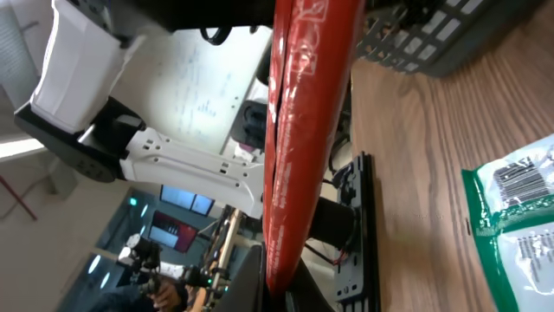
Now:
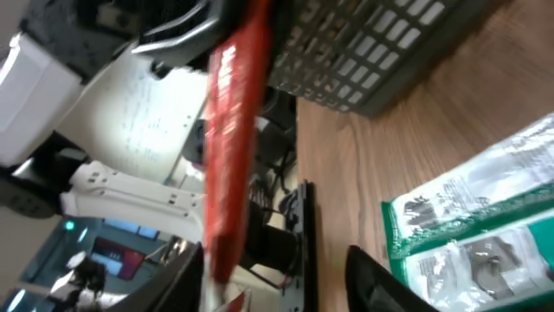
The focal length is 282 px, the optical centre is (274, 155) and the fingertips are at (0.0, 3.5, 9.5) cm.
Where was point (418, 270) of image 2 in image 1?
[517, 250]
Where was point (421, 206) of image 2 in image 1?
[521, 174]
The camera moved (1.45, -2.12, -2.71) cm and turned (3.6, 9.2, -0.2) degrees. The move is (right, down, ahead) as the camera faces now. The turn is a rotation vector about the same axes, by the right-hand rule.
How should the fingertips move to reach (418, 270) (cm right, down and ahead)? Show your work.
Same point in image 1: (517, 250)
Lens distortion: small
Without the rotation = (517, 250) rotated by (-3.6, -9.2, 0.2) degrees = (451, 259)
Parallax in x = 451 - 418 = 33 px
Pixels from centre = 451 - 274 = 177 px
Depth = (focal length × move right - pixels from centre × move ahead) / parallax = (282 × 1.45 - 177 × (-2.71)) / 33 = (408.9 - (-479.67)) / 33 = 888.57 / 33 = 26.9 cm
Right of the camera ≈ 13.9 cm
Down from the camera ≈ 11.1 cm
Offset = (right, down, depth) - fingertips = (13.9, 11.1, 26.9) - (0.0, 3.5, 9.5) = (13.9, 7.6, 17.4) cm
Is that point where the fingertips would close? no
